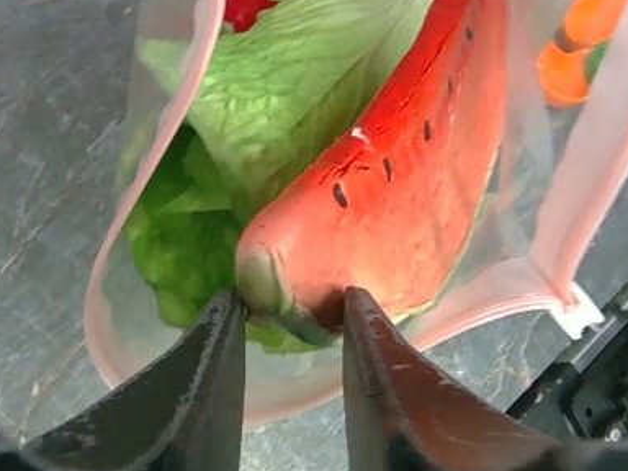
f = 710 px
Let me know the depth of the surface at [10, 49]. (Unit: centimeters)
It's about 32.2 cm away.
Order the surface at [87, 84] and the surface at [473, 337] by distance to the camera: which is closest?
Going with the surface at [87, 84].
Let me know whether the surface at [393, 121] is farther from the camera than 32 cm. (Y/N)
N
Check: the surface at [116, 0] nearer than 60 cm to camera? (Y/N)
Y
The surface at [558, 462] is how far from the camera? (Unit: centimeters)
Somewhere near 3.5 cm.
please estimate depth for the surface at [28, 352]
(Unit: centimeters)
It's about 30.7 cm away.
